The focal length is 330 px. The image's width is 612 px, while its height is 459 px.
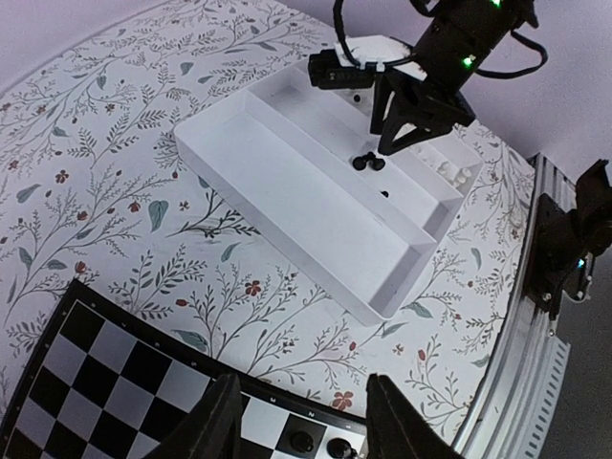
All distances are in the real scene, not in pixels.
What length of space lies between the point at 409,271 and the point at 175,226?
22.9cm

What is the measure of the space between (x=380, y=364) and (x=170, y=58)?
453 mm

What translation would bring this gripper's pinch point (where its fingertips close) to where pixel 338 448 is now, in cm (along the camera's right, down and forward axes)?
(2.6, 11.8, 11.3)

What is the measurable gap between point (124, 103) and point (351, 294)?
1.102 feet

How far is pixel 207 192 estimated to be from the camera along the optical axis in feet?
1.005

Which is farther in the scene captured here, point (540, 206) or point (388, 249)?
point (540, 206)

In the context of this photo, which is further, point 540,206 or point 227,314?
point 540,206

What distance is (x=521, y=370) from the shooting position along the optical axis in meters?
0.285

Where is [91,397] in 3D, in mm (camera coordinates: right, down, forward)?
(-159, 130, 186)

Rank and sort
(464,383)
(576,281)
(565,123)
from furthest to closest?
1. (565,123)
2. (576,281)
3. (464,383)

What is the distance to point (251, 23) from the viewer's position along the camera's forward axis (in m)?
0.469

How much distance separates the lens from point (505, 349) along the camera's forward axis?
29.3 centimetres

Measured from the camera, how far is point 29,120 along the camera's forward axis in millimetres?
298

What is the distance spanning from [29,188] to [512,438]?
1.895 feet

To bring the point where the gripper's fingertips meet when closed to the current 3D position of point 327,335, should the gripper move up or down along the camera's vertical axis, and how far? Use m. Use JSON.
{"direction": "down", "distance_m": 0.042}

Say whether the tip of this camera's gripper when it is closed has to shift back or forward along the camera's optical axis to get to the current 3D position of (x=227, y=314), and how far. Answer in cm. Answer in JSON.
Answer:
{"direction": "forward", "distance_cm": 16.5}

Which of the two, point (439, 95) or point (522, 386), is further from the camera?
point (522, 386)

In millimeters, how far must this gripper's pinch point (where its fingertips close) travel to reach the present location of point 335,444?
164

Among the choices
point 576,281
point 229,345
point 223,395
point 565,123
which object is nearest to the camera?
point 223,395

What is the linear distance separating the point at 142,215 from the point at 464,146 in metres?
0.383

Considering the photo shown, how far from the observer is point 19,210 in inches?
9.80

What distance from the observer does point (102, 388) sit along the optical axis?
192 millimetres

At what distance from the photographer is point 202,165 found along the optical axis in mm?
295

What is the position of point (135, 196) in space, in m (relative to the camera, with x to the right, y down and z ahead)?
(-0.163, -0.028, 0.287)

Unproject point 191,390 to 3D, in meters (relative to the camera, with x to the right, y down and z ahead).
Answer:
(-0.082, 0.122, 0.209)

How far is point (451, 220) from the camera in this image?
333mm

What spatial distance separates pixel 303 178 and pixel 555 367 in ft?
1.264
